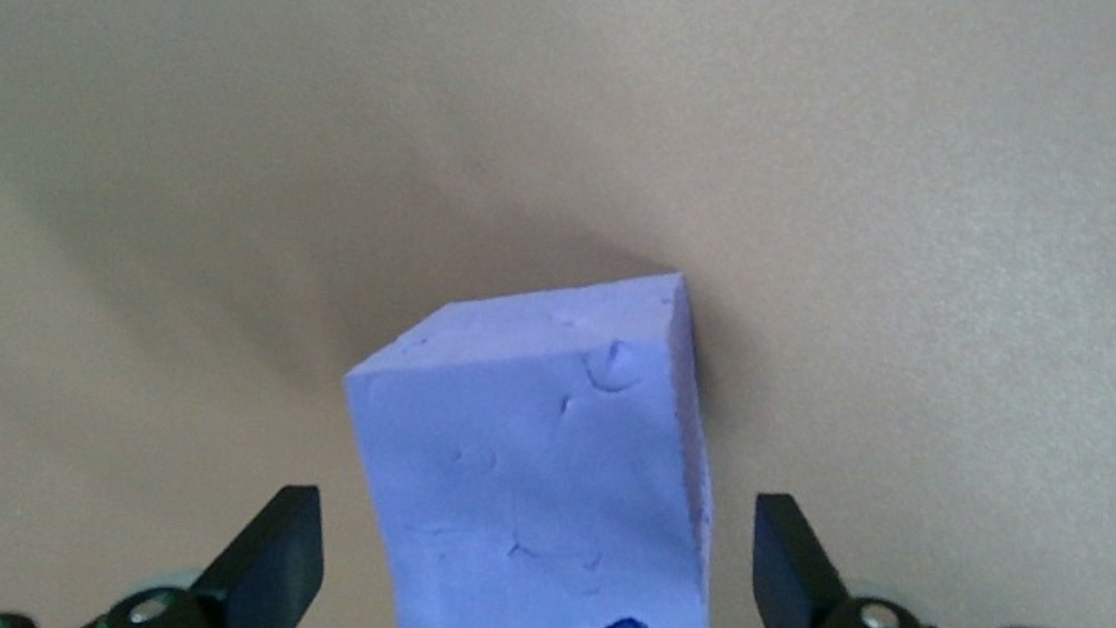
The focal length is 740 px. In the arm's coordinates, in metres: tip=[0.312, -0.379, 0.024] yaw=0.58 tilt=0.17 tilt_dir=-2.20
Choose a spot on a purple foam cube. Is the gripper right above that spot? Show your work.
Purple foam cube: at (533, 478)
Spot straight below the gripper: (539, 530)
Error right in the image: about 0.004 m
Error up in the image: about 0.025 m
Image right, in the arm's axes = (cos(yaw), sin(yaw)) = (cos(0.58), sin(0.58)) = (0.836, 0.548)
Image up, in the arm's axes = (-sin(yaw), cos(yaw)) = (-0.548, 0.836)
Move = error right * image right + error up * image up = 0.004 * (0.836, 0.548) + 0.025 * (-0.548, 0.836) = (-0.010, 0.023) m
Goal = tip + move = (0.312, -0.379) + (-0.010, 0.023) = (0.302, -0.356) m
Distance to move = sqrt((-0.010)^2 + 0.023^2) = 0.025 m
Lined up (within 0.02 m)? 0.025 >= 0.02, so no
